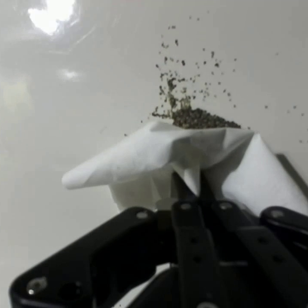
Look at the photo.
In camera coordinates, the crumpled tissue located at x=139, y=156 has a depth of 152mm.
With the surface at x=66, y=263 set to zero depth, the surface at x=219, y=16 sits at 77mm.
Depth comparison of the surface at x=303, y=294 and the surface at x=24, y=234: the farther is the surface at x=24, y=234.
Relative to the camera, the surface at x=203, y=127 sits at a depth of 173mm.
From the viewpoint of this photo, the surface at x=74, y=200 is 195mm away.
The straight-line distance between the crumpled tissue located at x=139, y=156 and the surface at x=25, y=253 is 116mm.
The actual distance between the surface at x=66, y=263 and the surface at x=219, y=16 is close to 144mm.
